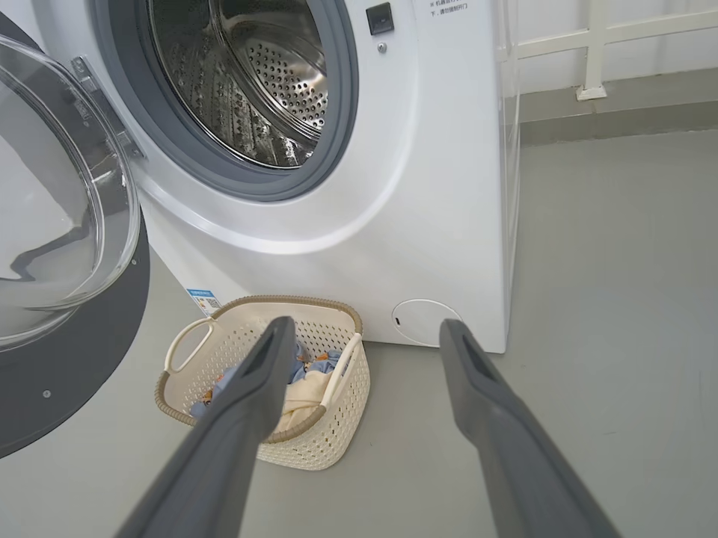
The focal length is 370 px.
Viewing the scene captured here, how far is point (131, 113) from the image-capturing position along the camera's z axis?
47.5cm

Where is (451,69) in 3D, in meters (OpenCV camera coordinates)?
(0.077, -0.168, 0.311)

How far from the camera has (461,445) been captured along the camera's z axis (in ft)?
1.552

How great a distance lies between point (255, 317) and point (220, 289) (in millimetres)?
91

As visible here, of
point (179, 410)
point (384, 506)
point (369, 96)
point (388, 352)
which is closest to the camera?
point (369, 96)

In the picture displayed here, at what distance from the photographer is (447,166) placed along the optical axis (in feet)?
1.214

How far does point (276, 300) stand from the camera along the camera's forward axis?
0.607 meters

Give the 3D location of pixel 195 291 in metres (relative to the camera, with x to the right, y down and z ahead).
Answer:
(-0.312, 0.042, 0.703)

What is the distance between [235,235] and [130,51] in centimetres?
26.7

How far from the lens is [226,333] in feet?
2.043

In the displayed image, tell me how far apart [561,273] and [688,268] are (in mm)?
186

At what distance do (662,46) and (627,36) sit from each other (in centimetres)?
17.3

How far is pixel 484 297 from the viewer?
0.472m

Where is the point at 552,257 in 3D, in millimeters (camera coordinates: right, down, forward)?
(356, -21, 688)

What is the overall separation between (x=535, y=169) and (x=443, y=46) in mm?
741

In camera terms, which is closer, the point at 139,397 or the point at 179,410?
the point at 179,410

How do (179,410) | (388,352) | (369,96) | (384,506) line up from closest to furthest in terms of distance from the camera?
1. (369,96)
2. (384,506)
3. (179,410)
4. (388,352)

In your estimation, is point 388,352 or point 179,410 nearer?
point 179,410

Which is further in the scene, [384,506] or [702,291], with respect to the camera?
[702,291]

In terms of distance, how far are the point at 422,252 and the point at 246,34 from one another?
54.6 cm

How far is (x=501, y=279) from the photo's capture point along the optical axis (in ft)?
1.462

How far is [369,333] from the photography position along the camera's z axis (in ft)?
2.003

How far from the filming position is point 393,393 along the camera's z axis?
1.841 feet
